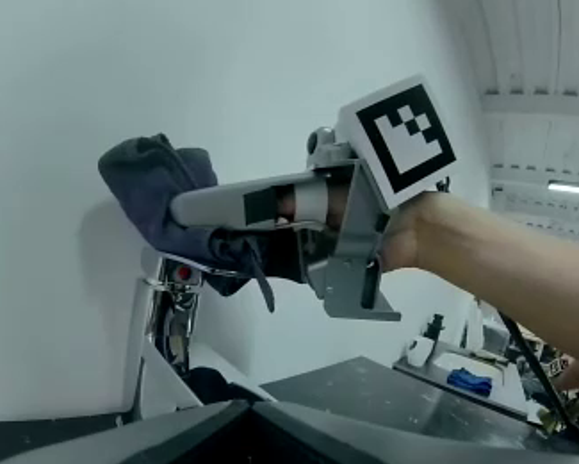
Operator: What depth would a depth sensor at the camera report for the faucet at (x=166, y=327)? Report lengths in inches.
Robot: Somewhere near 6.6 inches.
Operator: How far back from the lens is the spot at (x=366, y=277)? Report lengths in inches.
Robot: The camera is 7.8 inches from the spot at (x=366, y=277).
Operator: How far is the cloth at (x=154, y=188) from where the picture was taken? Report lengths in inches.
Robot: About 6.6 inches.
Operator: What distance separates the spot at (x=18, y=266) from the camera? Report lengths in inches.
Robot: 5.7 inches.
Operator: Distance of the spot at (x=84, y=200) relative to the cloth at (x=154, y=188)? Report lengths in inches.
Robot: Straight line: 3.1 inches.
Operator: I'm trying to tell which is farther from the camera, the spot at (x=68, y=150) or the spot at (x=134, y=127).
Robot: The farther one is the spot at (x=134, y=127).
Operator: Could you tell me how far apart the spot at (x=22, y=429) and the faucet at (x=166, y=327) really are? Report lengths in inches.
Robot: About 7.0 inches, straight-line.
